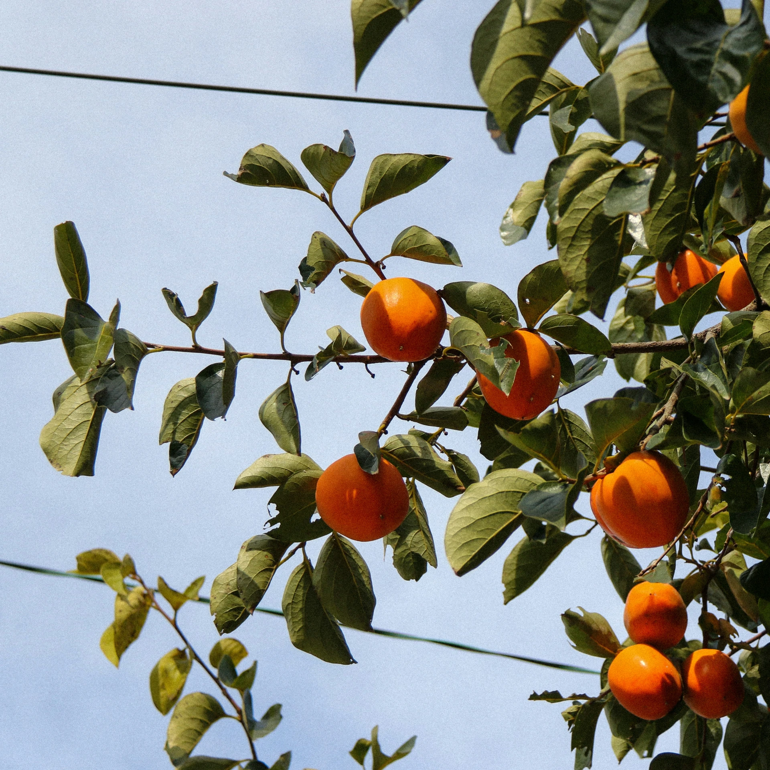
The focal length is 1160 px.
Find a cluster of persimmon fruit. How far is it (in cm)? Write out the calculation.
Pixel: (659, 671)
Endpoints: (625, 604), (714, 718)
Span in the image = √((714 - 625)² + (718 - 604)²) = 145 px
Real span ≈ 11.8 cm
Depth = focal length · real span / span in the image = 1160 · 11.8 / 145 = 94.4 cm
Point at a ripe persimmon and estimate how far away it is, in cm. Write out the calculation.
Pixel: (642, 500)
Endpoints: (602, 527), (681, 474)
Span in the image = √((681 - 602)² + (527 - 474)²) = 95 px
Real span ≈ 6.6 cm
Depth = focal length · real span / span in the image = 1160 · 6.6 / 95 = 80.6 cm
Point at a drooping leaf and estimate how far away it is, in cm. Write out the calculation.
Pixel: (486, 517)
Endpoints: (450, 565), (521, 471)
Span in the image = √((521 - 450)² + (565 - 471)²) = 118 px
Real span ≈ 8.8 cm
Depth = focal length · real span / span in the image = 1160 · 8.8 / 118 = 86.5 cm
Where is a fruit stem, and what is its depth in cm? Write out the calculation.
Pixel: (402, 396)
Endpoints: (379, 435), (425, 358)
Span in the image = √((425 - 379)² + (435 - 358)²) = 90 px
Real span ≈ 7.1 cm
Depth = focal length · real span / span in the image = 1160 · 7.1 / 90 = 91.5 cm
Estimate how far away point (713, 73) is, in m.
0.61
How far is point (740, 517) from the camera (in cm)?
86.6
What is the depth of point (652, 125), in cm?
63.4
